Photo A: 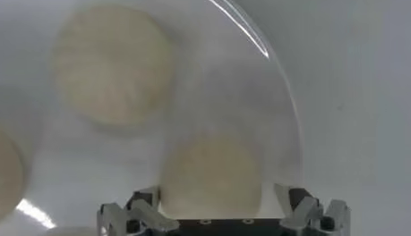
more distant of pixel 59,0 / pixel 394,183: pixel 394,183
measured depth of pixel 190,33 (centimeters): 22
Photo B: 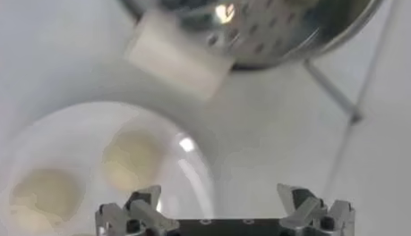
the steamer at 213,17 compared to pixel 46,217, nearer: steamer at 213,17
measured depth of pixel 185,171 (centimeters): 44
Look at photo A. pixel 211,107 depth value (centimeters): 24
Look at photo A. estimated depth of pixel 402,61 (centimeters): 28
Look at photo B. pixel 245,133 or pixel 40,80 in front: pixel 40,80
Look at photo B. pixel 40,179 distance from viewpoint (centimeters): 39
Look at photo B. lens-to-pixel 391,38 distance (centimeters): 54
